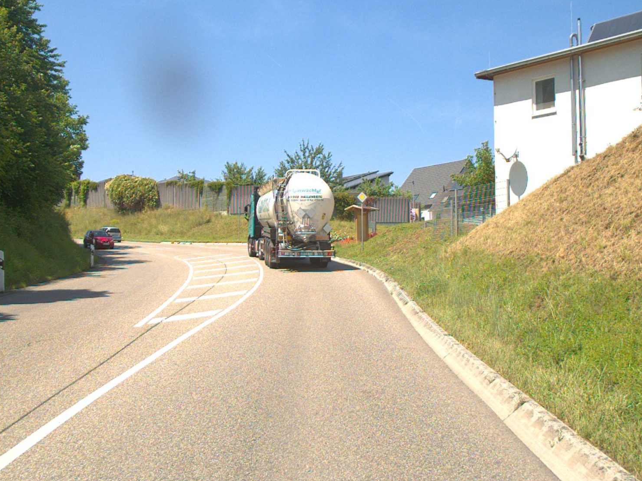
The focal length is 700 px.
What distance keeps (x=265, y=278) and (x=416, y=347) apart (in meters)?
14.6

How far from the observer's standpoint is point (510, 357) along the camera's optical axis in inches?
305

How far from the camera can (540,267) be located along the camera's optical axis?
462 inches

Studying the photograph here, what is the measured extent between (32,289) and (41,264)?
599 cm

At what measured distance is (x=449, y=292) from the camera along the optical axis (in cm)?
1387

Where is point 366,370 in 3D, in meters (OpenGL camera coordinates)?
(0.54, -1.47, -8.31)

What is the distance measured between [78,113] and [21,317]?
47301 millimetres

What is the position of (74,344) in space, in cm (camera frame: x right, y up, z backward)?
(-348, -140, -984)

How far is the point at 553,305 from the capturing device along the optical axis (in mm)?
9689

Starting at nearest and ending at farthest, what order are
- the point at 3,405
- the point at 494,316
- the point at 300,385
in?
the point at 3,405 < the point at 300,385 < the point at 494,316

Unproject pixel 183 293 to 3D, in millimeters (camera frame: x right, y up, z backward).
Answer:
(-3683, -1350, -18692)

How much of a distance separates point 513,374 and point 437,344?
3016 millimetres

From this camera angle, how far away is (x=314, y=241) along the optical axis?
27931 millimetres

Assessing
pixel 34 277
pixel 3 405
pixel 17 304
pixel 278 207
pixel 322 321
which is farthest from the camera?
pixel 278 207

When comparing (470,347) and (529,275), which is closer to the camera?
(470,347)

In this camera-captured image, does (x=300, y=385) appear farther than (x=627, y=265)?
No

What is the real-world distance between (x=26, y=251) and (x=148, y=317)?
15.1 meters

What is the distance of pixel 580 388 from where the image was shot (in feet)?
19.9

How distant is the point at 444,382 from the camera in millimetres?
7677

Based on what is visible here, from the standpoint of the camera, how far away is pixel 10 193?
2833 cm

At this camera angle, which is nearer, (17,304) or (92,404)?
(92,404)

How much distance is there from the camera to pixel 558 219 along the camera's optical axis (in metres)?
13.3

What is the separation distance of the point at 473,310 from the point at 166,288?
11.6 metres
